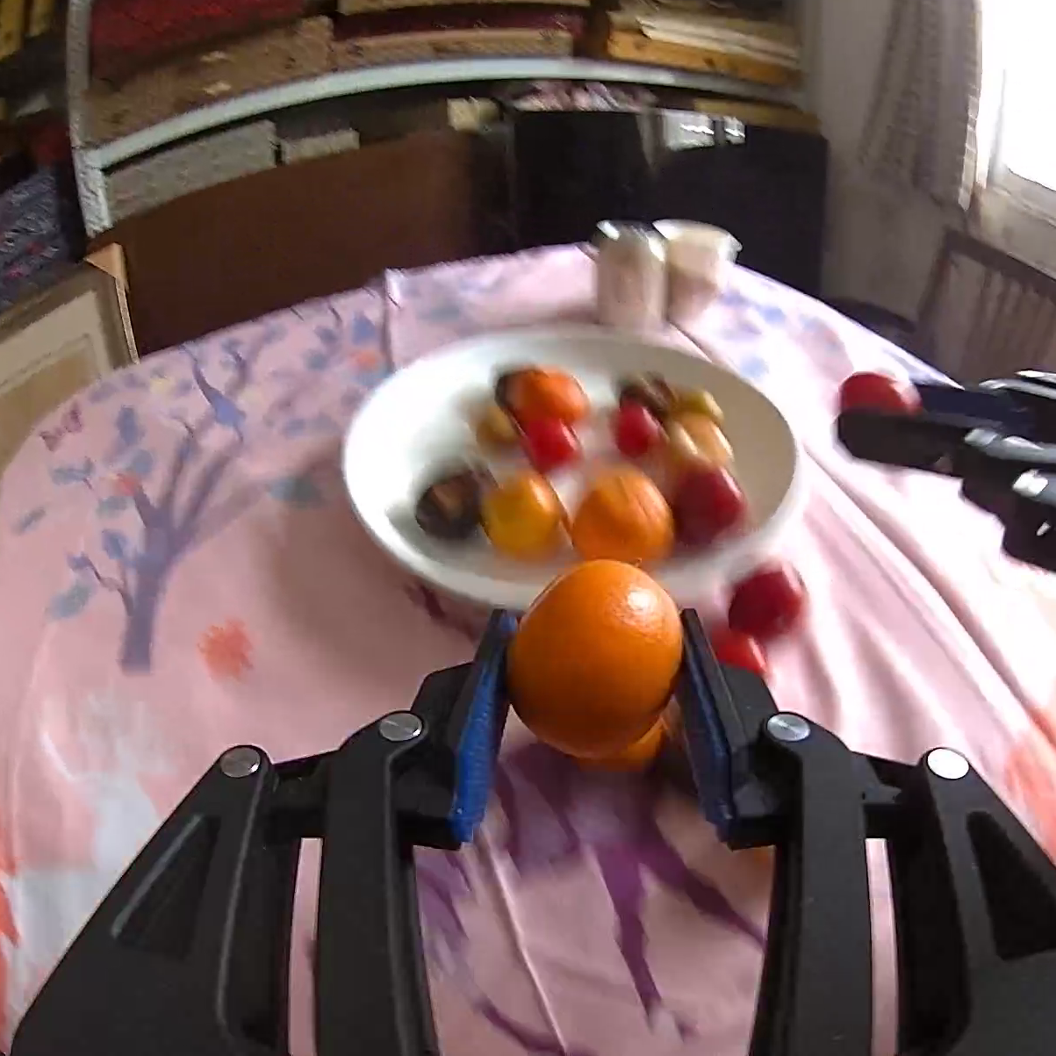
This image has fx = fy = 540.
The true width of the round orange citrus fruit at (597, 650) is 3.3 cm.
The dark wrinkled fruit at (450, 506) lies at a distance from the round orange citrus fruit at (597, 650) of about 16.9 cm.
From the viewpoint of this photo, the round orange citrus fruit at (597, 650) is 9.7 cm away.
